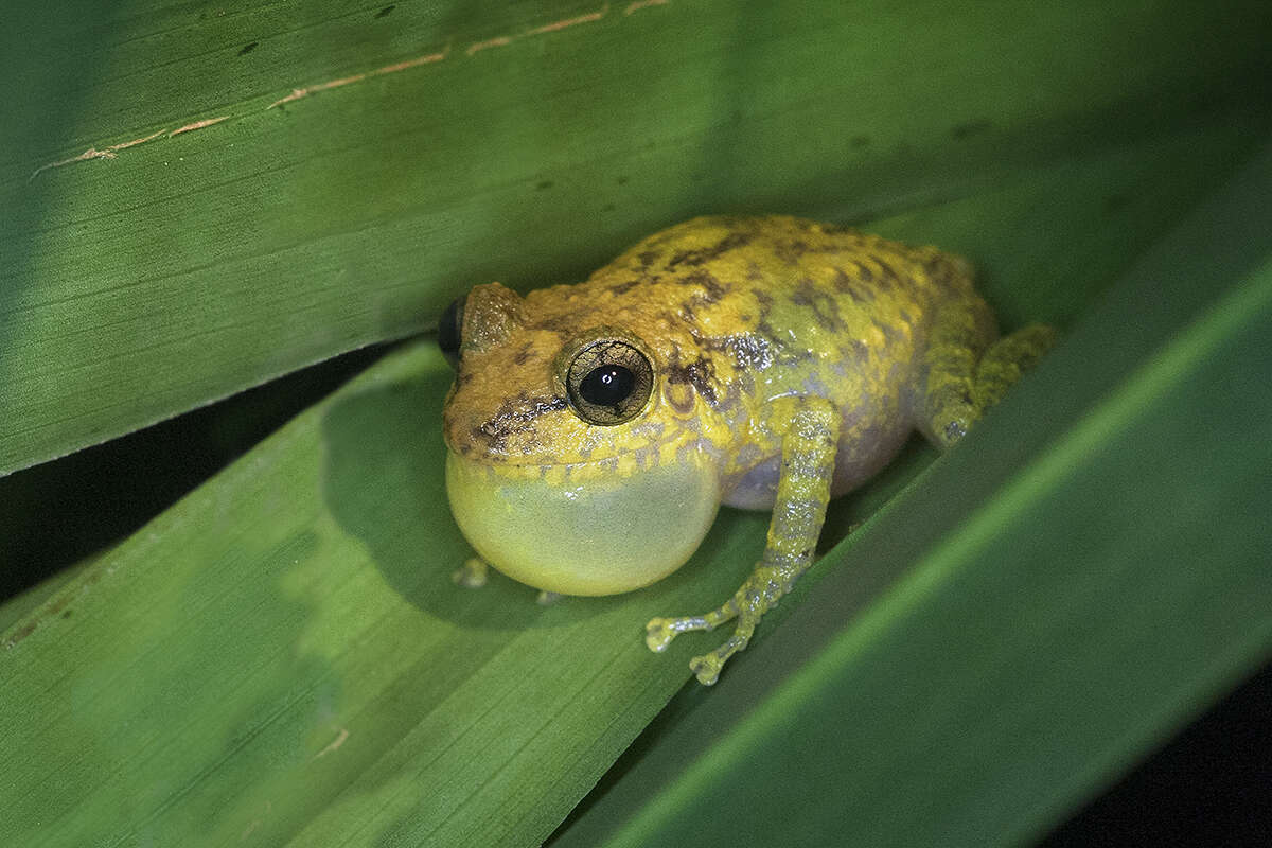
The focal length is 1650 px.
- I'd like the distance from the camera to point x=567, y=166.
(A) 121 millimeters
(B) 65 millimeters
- B
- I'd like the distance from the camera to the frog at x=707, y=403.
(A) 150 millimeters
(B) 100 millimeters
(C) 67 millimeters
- C
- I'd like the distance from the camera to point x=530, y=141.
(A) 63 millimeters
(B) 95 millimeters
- A
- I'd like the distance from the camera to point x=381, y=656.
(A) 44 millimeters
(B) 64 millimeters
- B
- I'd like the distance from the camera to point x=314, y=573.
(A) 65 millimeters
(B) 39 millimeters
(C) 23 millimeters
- A
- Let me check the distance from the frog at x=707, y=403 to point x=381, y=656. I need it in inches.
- 0.6 inches
